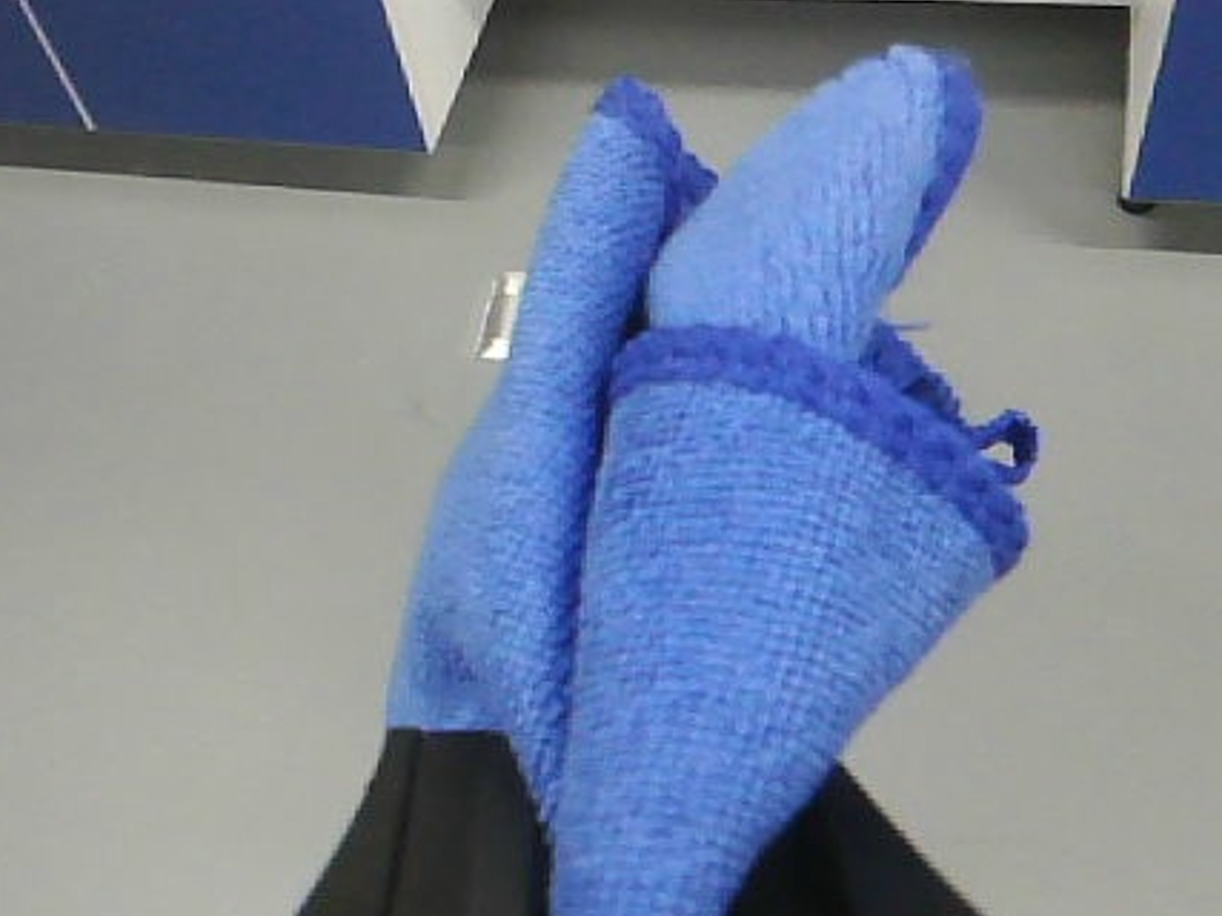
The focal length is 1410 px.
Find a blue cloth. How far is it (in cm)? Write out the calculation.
Position in the image: (805, 513)
Edges: (582, 589), (929, 649)
Apparent size = √((929 - 582)² + (649 - 589)²) = 352 px
Physical size ≈ 2.8 cm
Distance = focal length · physical size / apparent size = 1410 · 2.8 / 352 = 11.2 cm
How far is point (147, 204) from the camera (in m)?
1.621
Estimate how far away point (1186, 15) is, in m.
1.147
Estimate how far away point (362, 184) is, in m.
1.596
